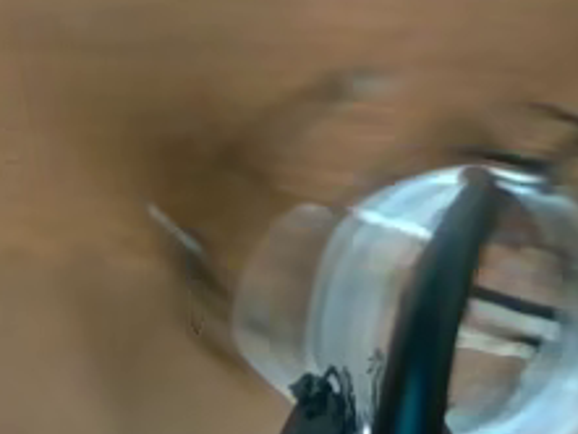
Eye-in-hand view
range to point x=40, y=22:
61 cm.
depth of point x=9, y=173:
60 cm.
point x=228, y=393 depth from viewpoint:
51 cm.
